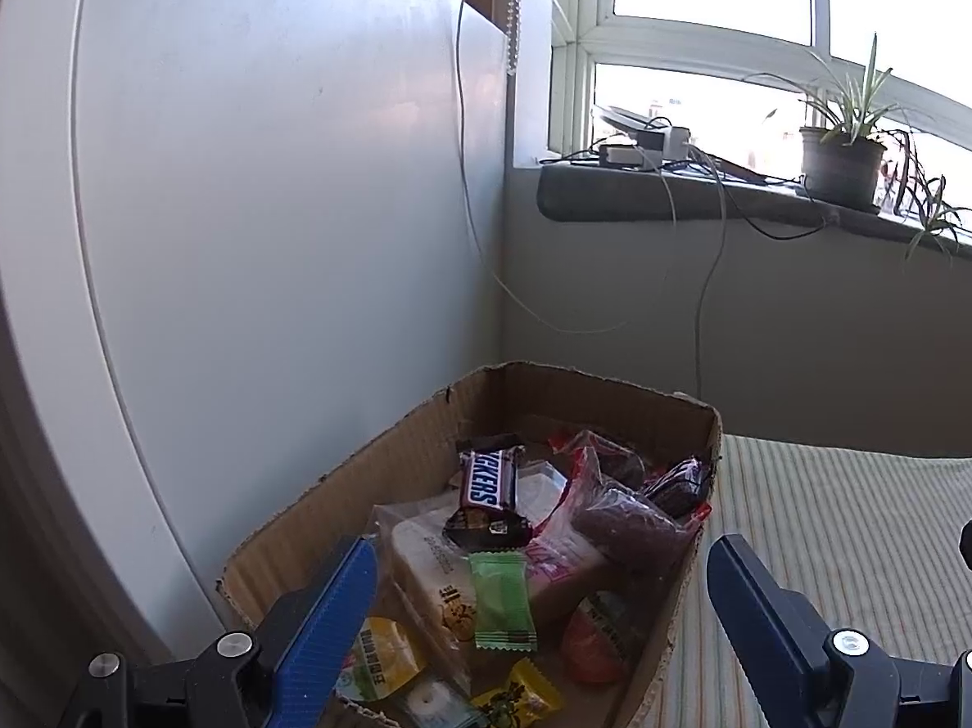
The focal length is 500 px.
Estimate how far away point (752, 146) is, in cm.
120.9
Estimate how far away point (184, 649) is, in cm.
16.8
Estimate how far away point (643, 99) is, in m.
1.208
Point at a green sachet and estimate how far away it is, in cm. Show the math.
Pixel: (504, 621)
Edge pixels: (475, 603), (528, 600)
Size in the image = sqrt((528 - 475)^2 + (603 - 600)^2) = 53 px
True size ≈ 2.1 cm
Distance from the camera = focal length * true size / size in the image = 500 * 2.1 / 53 = 19.8 cm
